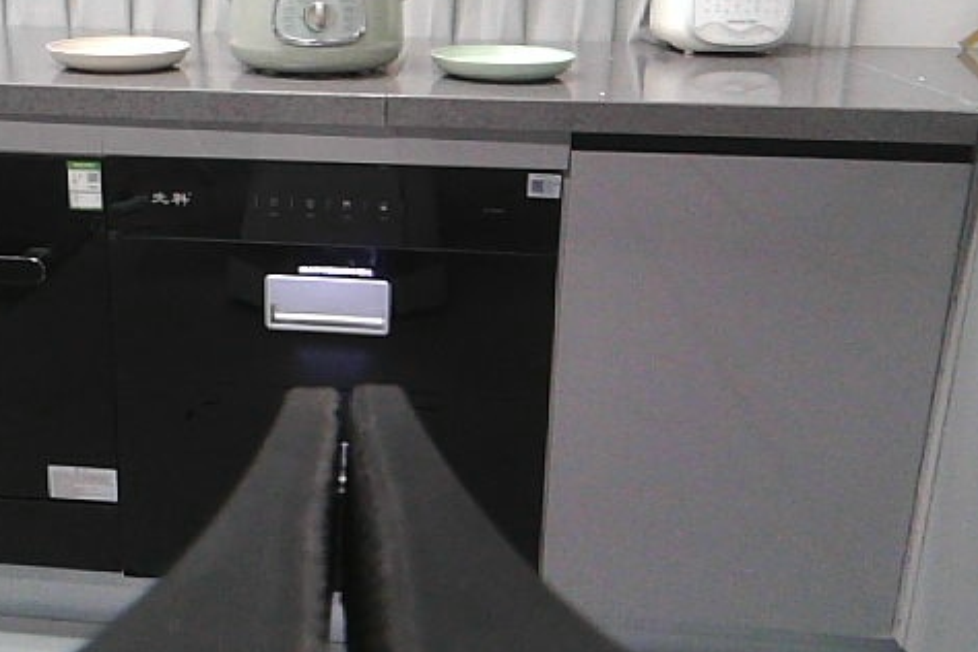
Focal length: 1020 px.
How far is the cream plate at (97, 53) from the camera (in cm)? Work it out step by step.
True size: about 17.8 cm
Endpoints: (50, 53), (184, 53)
Apparent size = 184 - 50 = 134 px
Distance from the camera = focal length * true size / apparent size = 1020 * 17.8 / 134 = 135.5 cm
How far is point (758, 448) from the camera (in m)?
1.323
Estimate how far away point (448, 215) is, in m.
1.284
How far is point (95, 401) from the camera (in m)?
1.414
